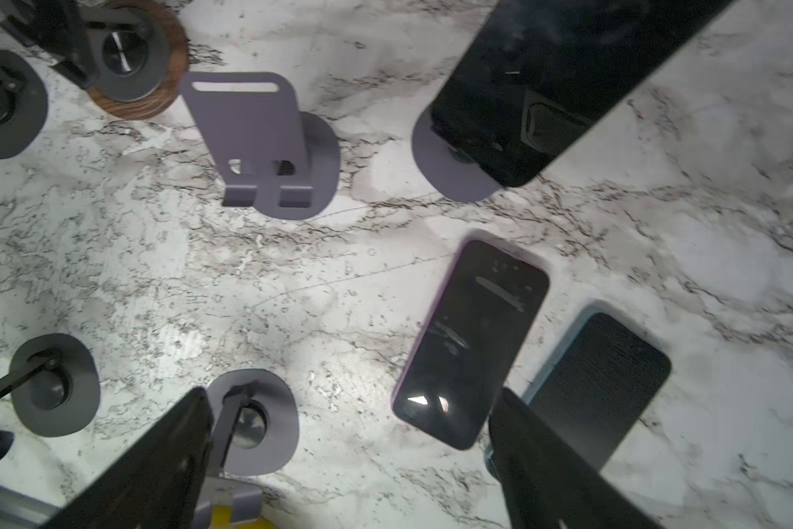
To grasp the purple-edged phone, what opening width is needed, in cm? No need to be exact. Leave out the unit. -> 7
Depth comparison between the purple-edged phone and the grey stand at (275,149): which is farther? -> purple-edged phone
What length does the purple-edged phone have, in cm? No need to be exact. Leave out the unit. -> 14
